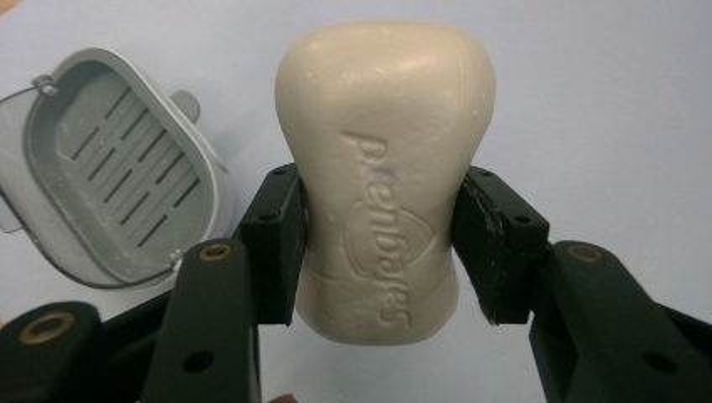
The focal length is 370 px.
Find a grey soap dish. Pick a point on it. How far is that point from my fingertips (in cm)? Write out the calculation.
Where the fingertips would meet: pixel (372, 185), depth ≈ 10.8 cm
Grey soap dish: pixel (116, 195), depth ≈ 19.3 cm
Ahead = object depth - fingertip depth = 19.3 - 10.8 = 8.5 cm
Right of the fingertips ≈ -13.3 cm
Down from the fingertips ≈ 0.1 cm
Straight-line distance = √(ahead² + right² + down²) = √(8.5² + (-13.3)² + 0.1²) = 15.8 cm
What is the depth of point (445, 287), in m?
0.106
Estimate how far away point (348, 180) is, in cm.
8.9
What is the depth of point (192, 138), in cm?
17.8
